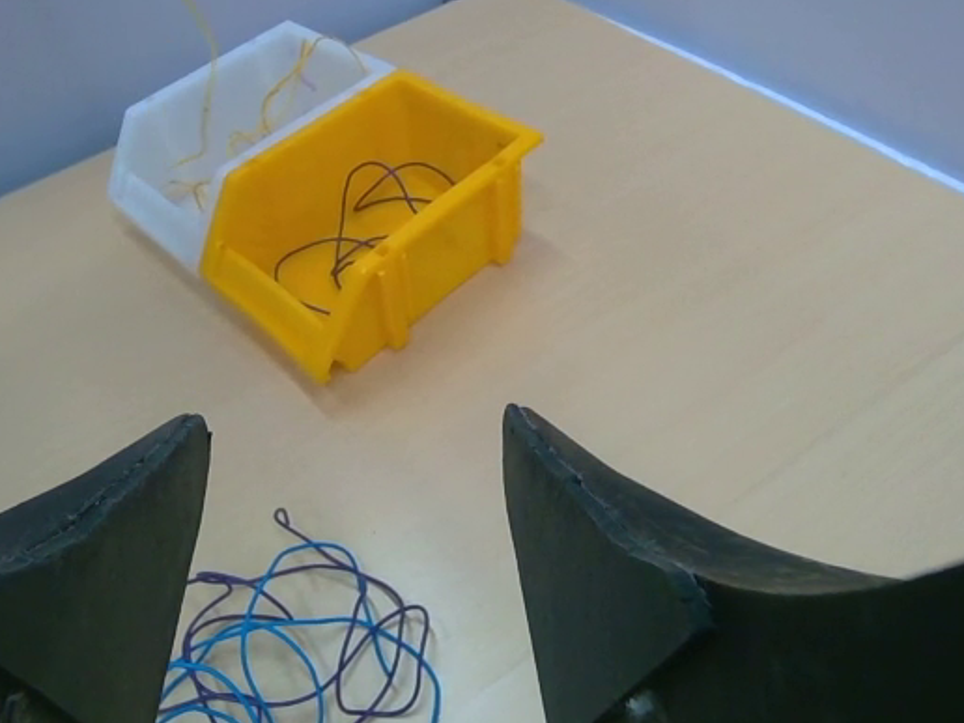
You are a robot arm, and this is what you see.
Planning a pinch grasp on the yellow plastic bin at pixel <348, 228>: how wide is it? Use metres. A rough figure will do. Approx. 0.18 metres.
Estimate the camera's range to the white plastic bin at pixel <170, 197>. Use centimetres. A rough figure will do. Approx. 51 centimetres.
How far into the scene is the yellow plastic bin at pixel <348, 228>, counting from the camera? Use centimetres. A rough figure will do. Approx. 49 centimetres.
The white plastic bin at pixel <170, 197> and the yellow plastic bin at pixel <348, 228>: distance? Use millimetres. Approx. 127 millimetres.
